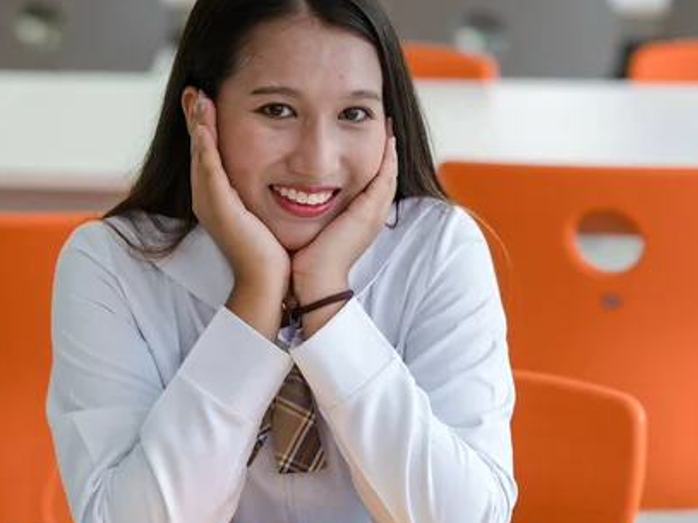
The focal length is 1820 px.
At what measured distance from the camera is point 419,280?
1.79 m

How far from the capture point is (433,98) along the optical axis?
3.85m

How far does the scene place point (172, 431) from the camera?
5.25ft

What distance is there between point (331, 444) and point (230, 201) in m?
0.25

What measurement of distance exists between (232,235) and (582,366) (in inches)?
40.5

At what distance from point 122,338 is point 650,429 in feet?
3.70

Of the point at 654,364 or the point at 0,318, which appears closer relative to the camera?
the point at 0,318

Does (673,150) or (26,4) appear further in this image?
(26,4)

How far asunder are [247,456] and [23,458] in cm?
71

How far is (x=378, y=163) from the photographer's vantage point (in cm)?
177

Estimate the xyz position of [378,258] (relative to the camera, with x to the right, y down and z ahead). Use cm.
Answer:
(3, 0, 180)

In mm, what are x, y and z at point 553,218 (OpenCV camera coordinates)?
(283, -59, 2528)

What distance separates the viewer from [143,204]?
1.85 metres

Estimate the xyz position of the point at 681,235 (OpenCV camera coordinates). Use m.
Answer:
(0.45, -0.03, 2.49)

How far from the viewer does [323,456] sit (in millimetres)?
1728

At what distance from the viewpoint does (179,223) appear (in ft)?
6.00

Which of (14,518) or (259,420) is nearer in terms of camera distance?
(259,420)

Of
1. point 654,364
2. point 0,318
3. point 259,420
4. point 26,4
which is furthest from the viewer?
point 26,4

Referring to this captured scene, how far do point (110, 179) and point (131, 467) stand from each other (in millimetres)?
1504

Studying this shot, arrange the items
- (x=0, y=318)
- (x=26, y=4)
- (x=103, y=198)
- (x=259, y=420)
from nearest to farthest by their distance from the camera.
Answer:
(x=259, y=420) → (x=0, y=318) → (x=103, y=198) → (x=26, y=4)

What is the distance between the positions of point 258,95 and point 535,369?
1.02 metres

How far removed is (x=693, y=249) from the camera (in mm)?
2500

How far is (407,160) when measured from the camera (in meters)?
1.85
